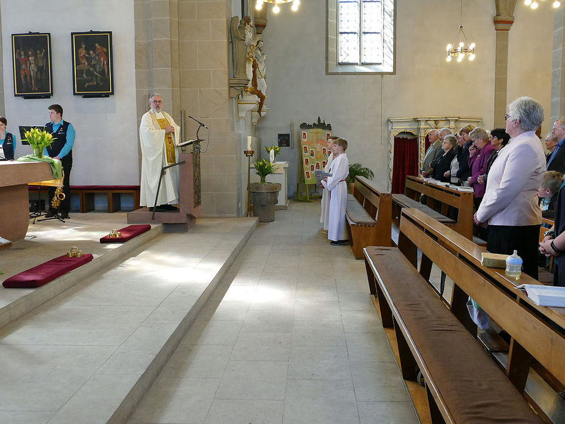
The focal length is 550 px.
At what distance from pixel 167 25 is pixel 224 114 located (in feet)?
5.58

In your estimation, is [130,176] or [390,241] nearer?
[390,241]

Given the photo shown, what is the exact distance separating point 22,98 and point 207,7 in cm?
360

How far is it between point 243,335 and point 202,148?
569 cm

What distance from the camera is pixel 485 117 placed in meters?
14.7

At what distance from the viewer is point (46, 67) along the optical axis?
368 inches

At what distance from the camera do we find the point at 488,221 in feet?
13.0

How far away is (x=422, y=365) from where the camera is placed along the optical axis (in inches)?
98.0

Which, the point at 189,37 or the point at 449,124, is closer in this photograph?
the point at 189,37

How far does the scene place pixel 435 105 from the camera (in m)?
14.7

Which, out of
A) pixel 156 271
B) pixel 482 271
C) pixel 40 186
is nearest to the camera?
pixel 482 271

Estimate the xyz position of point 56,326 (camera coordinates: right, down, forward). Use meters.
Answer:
(-1.56, 0.79, 3.77)

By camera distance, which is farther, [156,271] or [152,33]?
[152,33]

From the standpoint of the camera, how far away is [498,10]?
1423 centimetres

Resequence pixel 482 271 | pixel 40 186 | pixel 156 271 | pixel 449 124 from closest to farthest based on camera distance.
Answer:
1. pixel 482 271
2. pixel 156 271
3. pixel 40 186
4. pixel 449 124

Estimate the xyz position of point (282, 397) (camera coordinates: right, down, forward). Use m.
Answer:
(0.00, 1.05, 3.10)

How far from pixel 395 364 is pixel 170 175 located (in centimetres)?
494

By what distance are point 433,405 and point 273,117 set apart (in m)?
13.0

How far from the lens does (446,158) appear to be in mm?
9188

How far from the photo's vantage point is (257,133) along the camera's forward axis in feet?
49.1

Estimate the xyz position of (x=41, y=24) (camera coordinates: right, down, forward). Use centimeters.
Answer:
(-413, -321, 937)

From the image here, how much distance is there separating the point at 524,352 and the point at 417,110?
1268 cm

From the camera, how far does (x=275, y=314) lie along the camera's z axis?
4.63m
